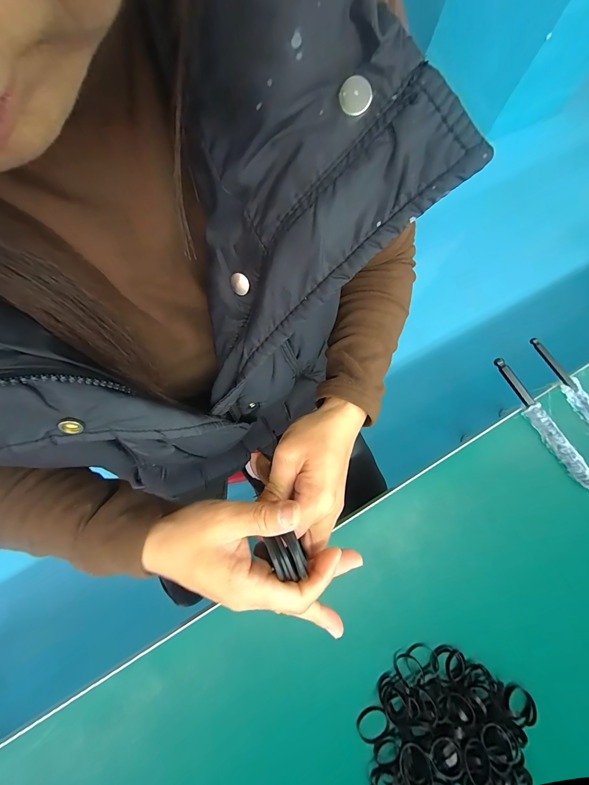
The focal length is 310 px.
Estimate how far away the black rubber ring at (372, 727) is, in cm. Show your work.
Edge pixels: (372, 705), (372, 745)
Physical size ≈ 3.6 cm
Size in the image = 745 − 705 = 40 px
Depth = focal length × physical size / size in the image = 310 × 3.6 / 40 = 27.9 cm
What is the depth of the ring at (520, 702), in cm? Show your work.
Edge pixels: (509, 683), (532, 726)
Physical size ≈ 4.5 cm
Size in the image = √((532 − 509)² + (726 − 683)²) = 49 px
Depth = focal length × physical size / size in the image = 310 × 4.5 / 49 = 28.5 cm
